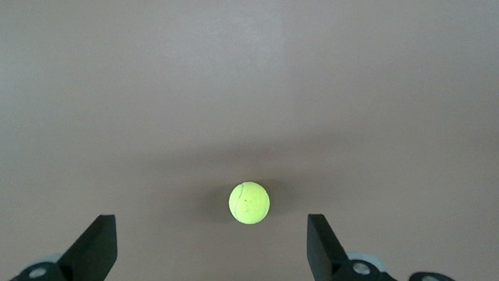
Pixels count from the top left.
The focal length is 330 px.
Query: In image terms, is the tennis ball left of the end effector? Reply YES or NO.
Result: NO.
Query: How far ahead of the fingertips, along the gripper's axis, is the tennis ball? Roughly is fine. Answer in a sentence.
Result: The forward offset of the tennis ball from the gripper's fingertips along the gripper's axis is 33 cm.
